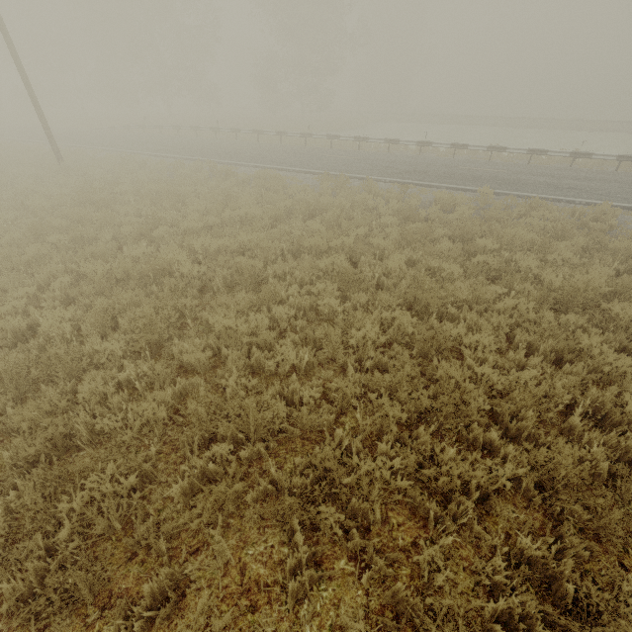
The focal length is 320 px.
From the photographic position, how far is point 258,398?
12.1 ft

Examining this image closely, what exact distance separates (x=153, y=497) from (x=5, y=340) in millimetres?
4027

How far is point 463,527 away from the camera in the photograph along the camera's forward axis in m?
3.22

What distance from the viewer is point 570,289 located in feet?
19.7

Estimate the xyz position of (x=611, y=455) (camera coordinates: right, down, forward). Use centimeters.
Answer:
(336, 159, 360)

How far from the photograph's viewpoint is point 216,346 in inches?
207

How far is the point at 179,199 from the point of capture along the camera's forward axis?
12113mm

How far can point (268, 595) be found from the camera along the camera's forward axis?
2776mm

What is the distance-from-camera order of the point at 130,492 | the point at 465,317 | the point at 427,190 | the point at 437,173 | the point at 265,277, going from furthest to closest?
1. the point at 437,173
2. the point at 427,190
3. the point at 265,277
4. the point at 465,317
5. the point at 130,492

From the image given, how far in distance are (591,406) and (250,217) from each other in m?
8.99

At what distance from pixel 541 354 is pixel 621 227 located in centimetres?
830

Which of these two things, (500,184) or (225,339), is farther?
(500,184)

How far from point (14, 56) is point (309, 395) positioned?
1989 cm

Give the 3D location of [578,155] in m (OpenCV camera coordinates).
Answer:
(13.69, -8.37, 16.49)

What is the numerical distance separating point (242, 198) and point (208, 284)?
5.41 m

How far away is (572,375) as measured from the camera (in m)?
4.67

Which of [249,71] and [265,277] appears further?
[249,71]

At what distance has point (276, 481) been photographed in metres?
3.52

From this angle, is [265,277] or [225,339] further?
[265,277]

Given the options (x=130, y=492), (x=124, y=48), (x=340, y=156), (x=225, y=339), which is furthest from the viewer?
(x=124, y=48)

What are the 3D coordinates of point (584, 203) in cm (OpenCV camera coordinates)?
(990, -416, 1166)

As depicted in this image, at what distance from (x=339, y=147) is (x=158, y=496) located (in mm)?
23258
